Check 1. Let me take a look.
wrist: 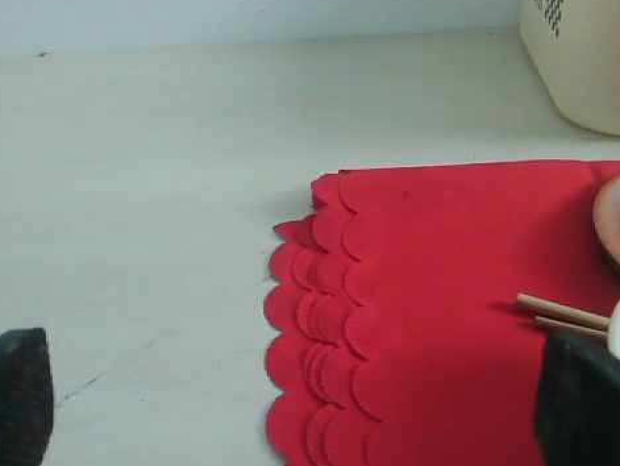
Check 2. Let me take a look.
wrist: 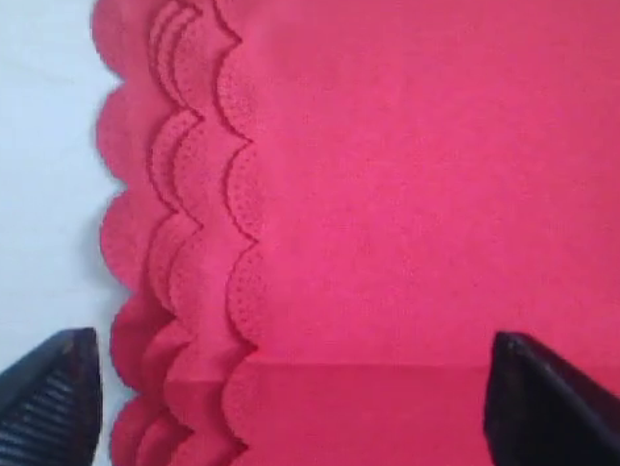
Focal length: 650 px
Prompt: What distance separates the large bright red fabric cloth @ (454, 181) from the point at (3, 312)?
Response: 16 centimetres

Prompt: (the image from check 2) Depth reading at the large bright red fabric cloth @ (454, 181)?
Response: 23 centimetres

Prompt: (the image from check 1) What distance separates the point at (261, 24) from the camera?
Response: 58 centimetres

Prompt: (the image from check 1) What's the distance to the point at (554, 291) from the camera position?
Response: 33 centimetres

